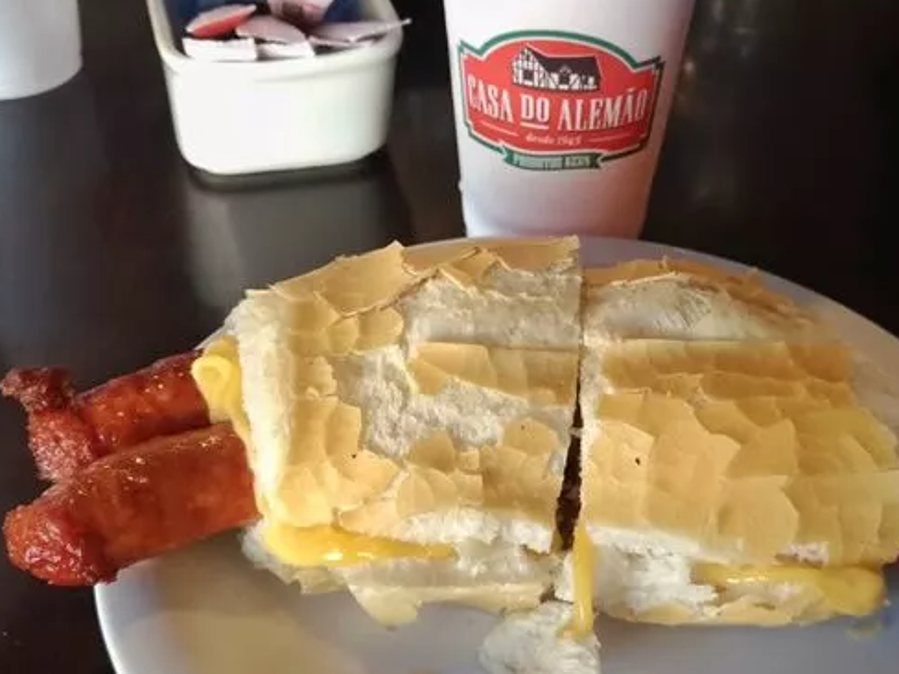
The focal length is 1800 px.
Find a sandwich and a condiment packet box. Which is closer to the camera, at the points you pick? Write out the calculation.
Sandwich: at (518, 453), depth ≈ 43.1 cm
Condiment packet box: at (273, 87), depth ≈ 56.6 cm
Depths: 43.1 < 56.6
Closer to the camera: sandwich
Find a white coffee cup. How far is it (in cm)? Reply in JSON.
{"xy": [566, 19], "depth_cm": 48.4}
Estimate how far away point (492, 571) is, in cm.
43.6
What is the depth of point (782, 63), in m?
0.687
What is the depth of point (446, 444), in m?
0.431
